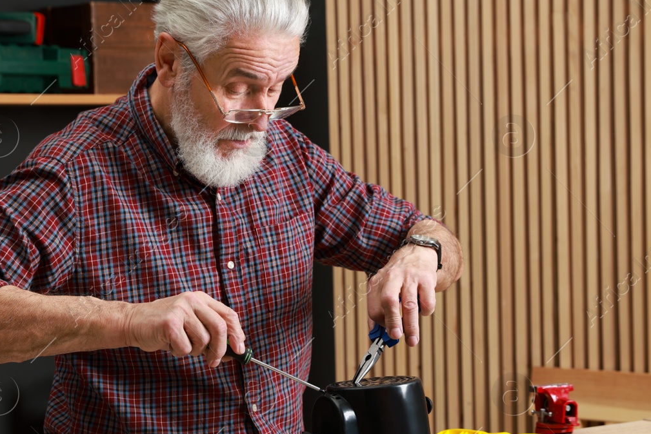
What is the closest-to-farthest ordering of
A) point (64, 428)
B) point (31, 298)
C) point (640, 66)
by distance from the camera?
point (31, 298), point (64, 428), point (640, 66)

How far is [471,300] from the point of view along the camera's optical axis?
12.1ft

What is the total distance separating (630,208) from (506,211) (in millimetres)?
440

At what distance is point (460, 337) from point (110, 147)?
76.6 inches

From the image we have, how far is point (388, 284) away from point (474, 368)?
1.90 meters

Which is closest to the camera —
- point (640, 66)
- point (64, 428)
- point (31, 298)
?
point (31, 298)

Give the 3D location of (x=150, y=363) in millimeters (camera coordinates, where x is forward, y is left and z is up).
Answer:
(2009, 333, -279)

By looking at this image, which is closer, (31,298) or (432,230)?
(31,298)

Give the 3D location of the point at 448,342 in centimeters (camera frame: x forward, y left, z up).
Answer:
(376, -44, -45)

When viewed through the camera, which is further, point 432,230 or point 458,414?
point 458,414

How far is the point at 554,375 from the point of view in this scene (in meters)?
3.46

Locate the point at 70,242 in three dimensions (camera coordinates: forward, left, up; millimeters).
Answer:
(1996, 476, -48)

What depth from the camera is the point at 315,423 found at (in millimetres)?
1558

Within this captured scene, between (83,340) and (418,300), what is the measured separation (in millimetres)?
622

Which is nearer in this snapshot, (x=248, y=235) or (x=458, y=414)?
(x=248, y=235)

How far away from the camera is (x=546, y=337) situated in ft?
11.5

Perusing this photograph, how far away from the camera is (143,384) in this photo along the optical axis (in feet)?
6.64

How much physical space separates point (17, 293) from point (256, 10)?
669 mm

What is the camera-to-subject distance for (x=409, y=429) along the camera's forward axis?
5.02 ft

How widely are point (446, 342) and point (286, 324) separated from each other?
1.64 metres

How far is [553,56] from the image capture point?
3476 mm

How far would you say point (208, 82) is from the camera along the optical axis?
6.63ft

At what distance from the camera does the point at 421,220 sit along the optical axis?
2.44 metres
